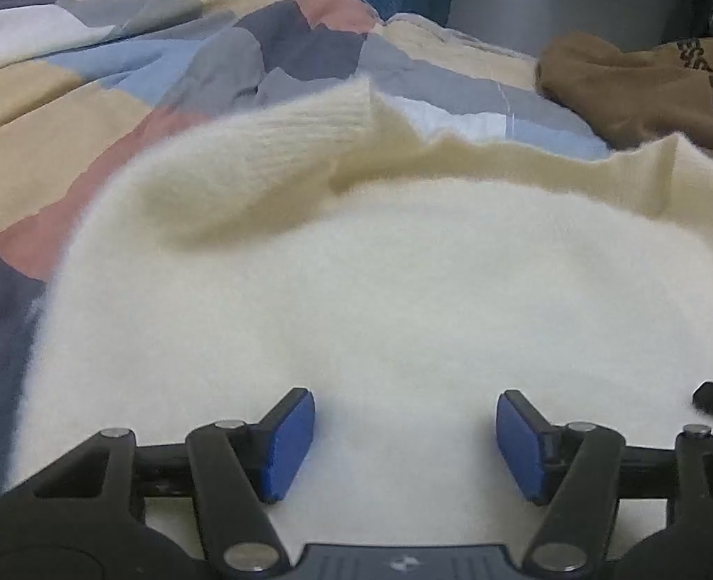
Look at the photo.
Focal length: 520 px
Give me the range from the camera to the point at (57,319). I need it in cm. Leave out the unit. 14.8
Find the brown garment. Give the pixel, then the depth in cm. (702,100), 47.3cm
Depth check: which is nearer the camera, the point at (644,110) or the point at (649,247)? point at (649,247)
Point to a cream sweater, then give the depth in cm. (408,275), 21.9cm
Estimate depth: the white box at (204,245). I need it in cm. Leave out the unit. Can't see any white box
